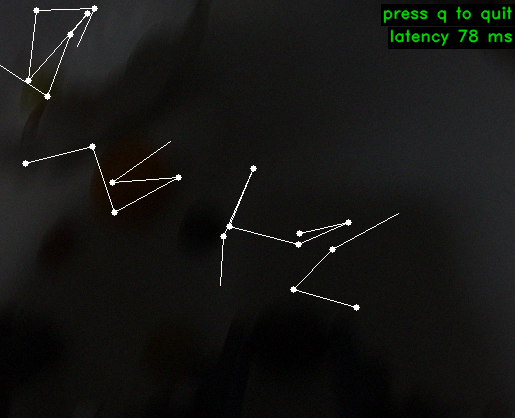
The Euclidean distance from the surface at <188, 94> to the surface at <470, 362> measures 10in.
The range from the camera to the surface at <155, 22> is 13in.
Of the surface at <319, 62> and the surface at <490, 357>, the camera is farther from the surface at <319, 62>.
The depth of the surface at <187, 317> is 6in.
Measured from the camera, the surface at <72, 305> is 6in away.
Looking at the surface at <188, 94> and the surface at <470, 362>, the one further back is the surface at <188, 94>.
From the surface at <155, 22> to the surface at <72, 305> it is 12in.
